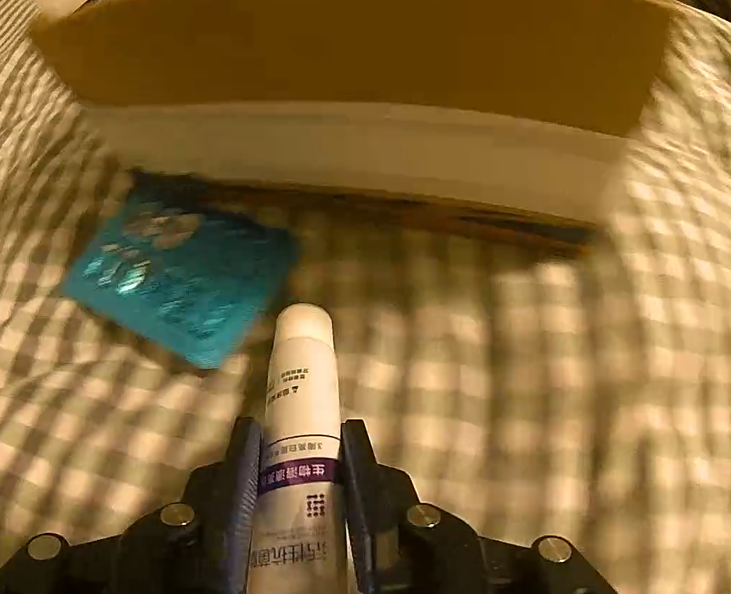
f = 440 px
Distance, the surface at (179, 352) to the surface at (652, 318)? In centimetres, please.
17.4 cm

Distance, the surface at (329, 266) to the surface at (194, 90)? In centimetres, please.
8.3 cm

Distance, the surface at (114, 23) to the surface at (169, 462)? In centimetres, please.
14.6 cm

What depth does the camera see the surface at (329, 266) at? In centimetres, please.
17.1 cm

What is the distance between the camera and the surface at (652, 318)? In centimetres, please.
13.6 cm

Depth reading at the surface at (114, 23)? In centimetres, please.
10.3 cm

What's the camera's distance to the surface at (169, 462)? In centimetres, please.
12.6 cm

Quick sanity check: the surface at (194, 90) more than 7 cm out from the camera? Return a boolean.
true

